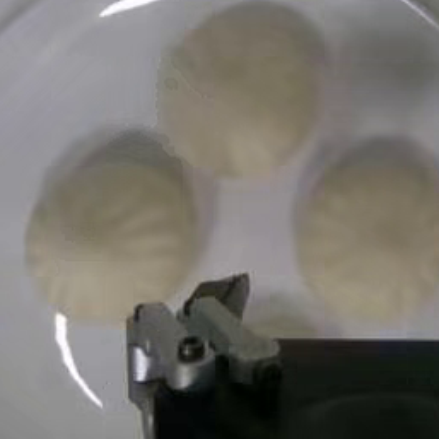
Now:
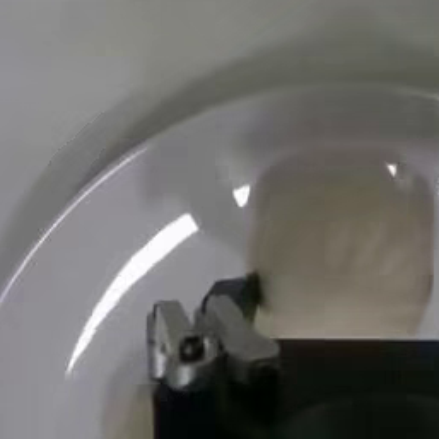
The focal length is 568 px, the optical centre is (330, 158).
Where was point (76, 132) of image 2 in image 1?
out of view
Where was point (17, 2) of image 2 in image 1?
out of view
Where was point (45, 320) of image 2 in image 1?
out of view
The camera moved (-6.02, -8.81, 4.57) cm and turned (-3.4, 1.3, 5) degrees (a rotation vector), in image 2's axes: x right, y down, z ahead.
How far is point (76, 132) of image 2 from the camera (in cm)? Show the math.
In image 1: out of view, so can't triangulate
Depth by eye ≈ 24.0 cm
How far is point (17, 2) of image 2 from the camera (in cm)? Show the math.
In image 1: out of view, so can't triangulate
Depth by eye ≈ 23.7 cm
